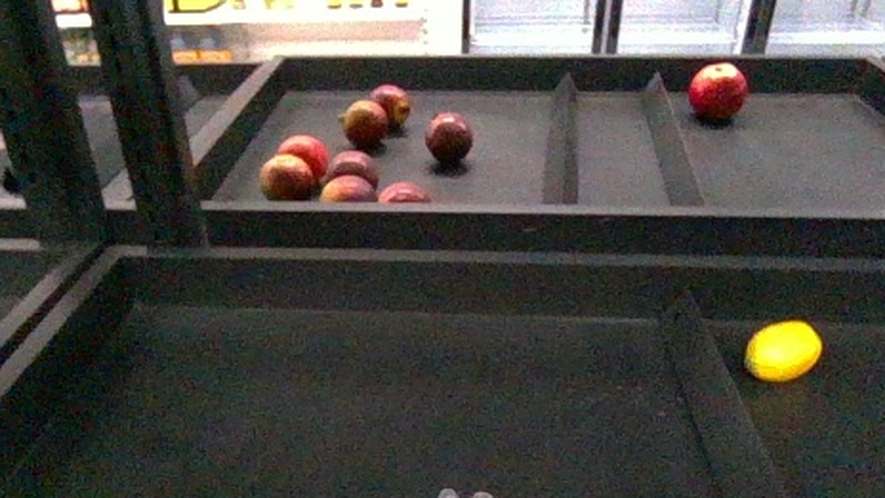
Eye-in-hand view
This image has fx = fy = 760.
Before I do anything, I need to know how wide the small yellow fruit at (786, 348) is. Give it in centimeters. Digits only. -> 7
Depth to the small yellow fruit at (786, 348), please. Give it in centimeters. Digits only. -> 77
